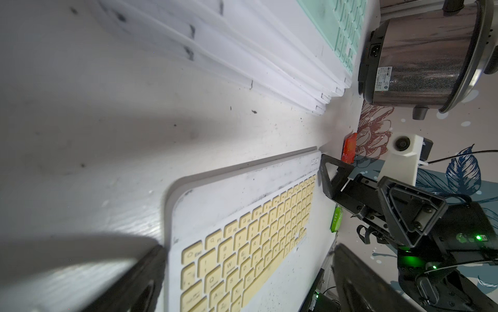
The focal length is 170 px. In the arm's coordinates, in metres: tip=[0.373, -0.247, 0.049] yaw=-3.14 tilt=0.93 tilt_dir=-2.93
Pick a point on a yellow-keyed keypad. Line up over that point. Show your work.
Yellow-keyed keypad: pixel (229, 262)
Going straight down, the gripper lands at: (209, 226)
Offset right in the image ≈ 0.015 m
Offset up in the image ≈ -0.040 m
Image right, in the arm's axes = (cos(yaw), sin(yaw)) = (cos(-3.14), sin(-3.14)) = (-1.000, -0.002)
Image up, in the arm's axes = (-sin(yaw), cos(yaw)) = (0.002, -1.000)
Move = offset right · image right + offset up · image up = 0.015 · (-1.000, -0.002) + (-0.040) · (0.002, -1.000) = (-0.015, 0.040) m
Target = tip + move = (0.373, -0.247) + (-0.015, 0.040) = (0.358, -0.207) m
Distance to move = √((-0.015)² + 0.040²) = 0.043 m
Lined up before moving (within 0.02 m)? 0.043 ≥ 0.02, so no
